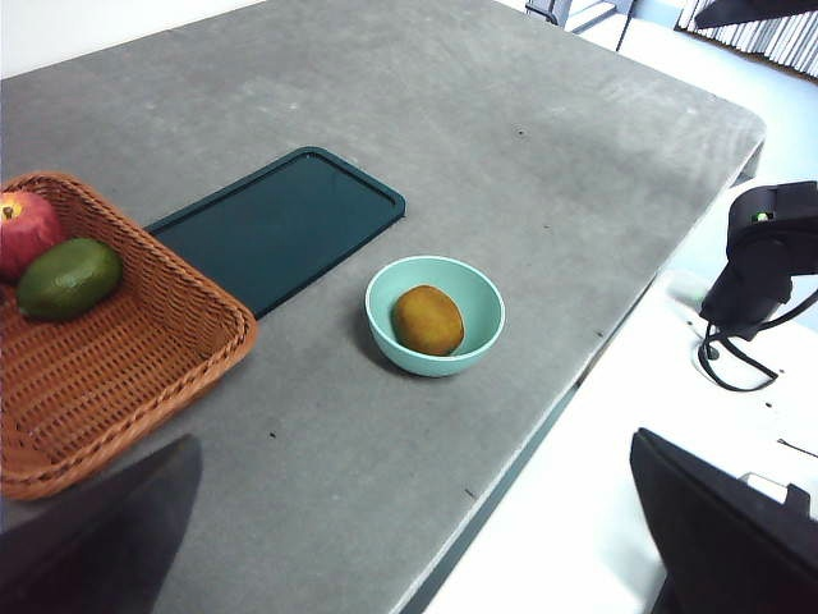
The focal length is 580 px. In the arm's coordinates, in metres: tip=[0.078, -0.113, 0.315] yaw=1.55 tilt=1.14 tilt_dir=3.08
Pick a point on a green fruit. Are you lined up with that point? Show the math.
Green fruit: pixel (78, 271)
Spot straight below the gripper: below the image
Offset right in the image ≈ -0.254 m
Offset up in the image ≈ 0.284 m
Image right, in the arm's axes = (cos(yaw), sin(yaw)) = (cos(1.55), sin(1.55)) = (0.021, 1.000)
Image up, in the arm's axes = (-sin(yaw), cos(yaw)) = (-1.000, 0.021)
Move = offset right × image right + offset up × image up = -0.254 × (0.021, 1.000) + 0.284 × (-1.000, 0.021) = (-0.289, -0.248) m
New position = tip + move = (0.078, -0.113) + (-0.289, -0.248) = (-0.211, -0.361) m
Length of the move = √((-0.289)² + (-0.248)²) = 0.381 m
Lined up (within 0.02 m)? 0.381 ≥ 0.02, so no
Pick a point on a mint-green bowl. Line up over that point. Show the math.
Mint-green bowl: pixel (478, 301)
Spot straight below the gripper: below the image
Offset right in the image ≈ 0.077 m
Offset up in the image ≈ 0.312 m
Image right, in the arm's axes = (cos(yaw), sin(yaw)) = (cos(1.55), sin(1.55)) = (0.021, 1.000)
Image up, in the arm's axes = (-sin(yaw), cos(yaw)) = (-1.000, 0.021)
Move = offset right × image right + offset up × image up = 0.077 × (0.021, 1.000) + 0.312 × (-1.000, 0.021) = (-0.310, 0.084) m
New position = tip + move = (0.078, -0.113) + (-0.310, 0.084) = (-0.232, -0.029) m
Length of the move = √((-0.310)² + 0.084²) = 0.321 m
Already lined up (within 0.02 m)? 0.321 ≥ 0.02, so no
